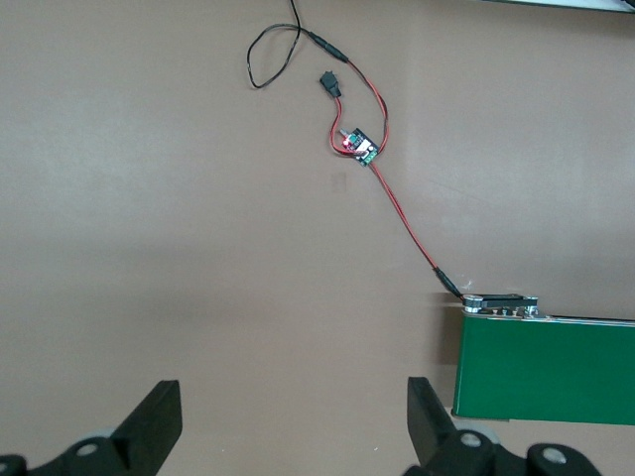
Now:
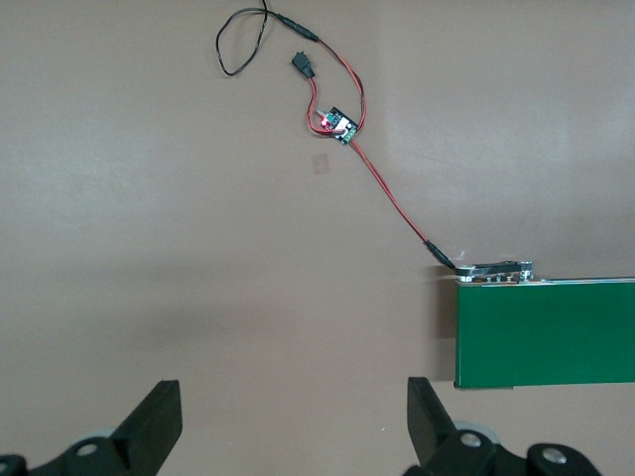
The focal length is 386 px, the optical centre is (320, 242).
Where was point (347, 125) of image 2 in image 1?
[369, 147]
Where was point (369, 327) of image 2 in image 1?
[372, 348]
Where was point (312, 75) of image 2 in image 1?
[338, 95]
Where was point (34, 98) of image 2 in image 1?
[61, 92]
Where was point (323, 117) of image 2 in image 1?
[346, 137]
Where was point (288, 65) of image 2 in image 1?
[315, 83]
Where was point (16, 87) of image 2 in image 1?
[44, 80]
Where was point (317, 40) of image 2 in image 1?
[347, 61]
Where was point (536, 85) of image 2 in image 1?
[556, 125]
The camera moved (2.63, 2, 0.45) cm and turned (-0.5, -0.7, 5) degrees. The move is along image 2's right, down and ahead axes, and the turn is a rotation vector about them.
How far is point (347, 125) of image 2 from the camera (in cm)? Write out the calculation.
Match in image 1: (369, 147)
Lens distortion: small
Without the rotation = (369, 147) rotated by (0.5, 0.7, -5) degrees = (365, 139)
Shift in x = 365 - 347 = 18 px
Pixels from centre = 365 - 320 = 45 px
Depth = (focal length * move right - pixels from centre * move ahead) / shift = (386 * 2.63 - 45 * 0.45) / 18 = (1015.18 - 20.25) / 18 = 994.93 / 18 = 55.3 cm
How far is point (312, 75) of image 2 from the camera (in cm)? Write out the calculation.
Match in image 1: (338, 95)
Lens distortion: small
Without the rotation = (338, 95) rotated by (0.5, 0.7, -5) degrees = (330, 90)
Shift in x = 330 - 312 = 18 px
Pixels from centre = 330 - 320 = 10 px
Depth = (focal length * move right - pixels from centre * move ahead) / shift = (386 * 2.63 - 10 * 0.45) / 18 = (1015.18 - 4.5) / 18 = 1010.68 / 18 = 56.1 cm
